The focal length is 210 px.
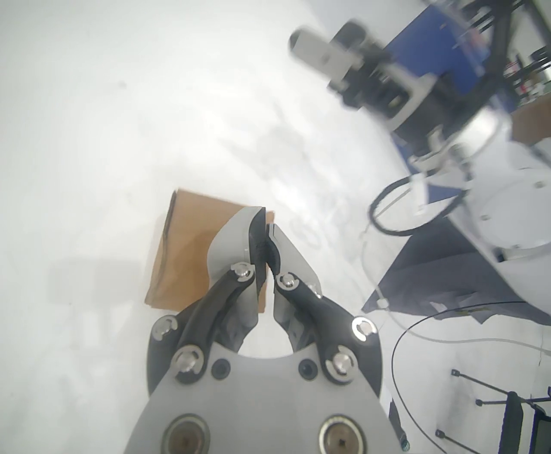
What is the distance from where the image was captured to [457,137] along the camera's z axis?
153 millimetres

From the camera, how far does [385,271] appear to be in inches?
14.31

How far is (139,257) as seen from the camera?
0.196 meters

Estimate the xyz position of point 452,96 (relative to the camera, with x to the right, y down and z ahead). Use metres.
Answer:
(0.152, -0.107, 0.157)

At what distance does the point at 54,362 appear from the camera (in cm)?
14.9

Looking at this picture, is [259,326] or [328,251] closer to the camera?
[259,326]

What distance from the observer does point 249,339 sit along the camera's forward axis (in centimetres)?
22.7

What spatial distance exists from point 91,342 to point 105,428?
0.072m

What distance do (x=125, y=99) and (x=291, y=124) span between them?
22.9 centimetres

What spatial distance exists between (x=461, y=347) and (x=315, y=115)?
229.3 centimetres

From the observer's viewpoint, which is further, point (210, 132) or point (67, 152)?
point (210, 132)

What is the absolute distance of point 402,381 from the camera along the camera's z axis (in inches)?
48.10

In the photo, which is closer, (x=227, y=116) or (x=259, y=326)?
(x=259, y=326)

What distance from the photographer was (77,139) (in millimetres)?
192

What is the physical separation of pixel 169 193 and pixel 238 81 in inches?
8.31

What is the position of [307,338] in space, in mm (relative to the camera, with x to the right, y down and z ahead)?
(15, 43, 78)

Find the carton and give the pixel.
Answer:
(189, 245)

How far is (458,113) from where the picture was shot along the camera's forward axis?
154 mm
